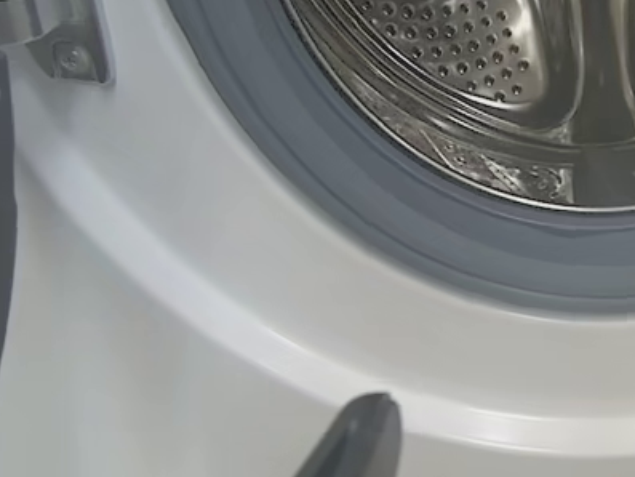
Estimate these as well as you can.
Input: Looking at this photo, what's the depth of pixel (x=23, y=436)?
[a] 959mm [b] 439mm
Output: b
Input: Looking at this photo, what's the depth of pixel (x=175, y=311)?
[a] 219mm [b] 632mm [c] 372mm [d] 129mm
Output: c
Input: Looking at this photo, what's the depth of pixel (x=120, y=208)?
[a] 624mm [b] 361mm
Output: b
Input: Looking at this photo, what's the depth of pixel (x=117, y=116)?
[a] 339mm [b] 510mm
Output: a
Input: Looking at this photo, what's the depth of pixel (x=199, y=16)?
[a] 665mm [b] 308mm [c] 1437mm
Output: b
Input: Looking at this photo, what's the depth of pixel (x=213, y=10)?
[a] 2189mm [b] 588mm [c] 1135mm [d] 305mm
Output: d
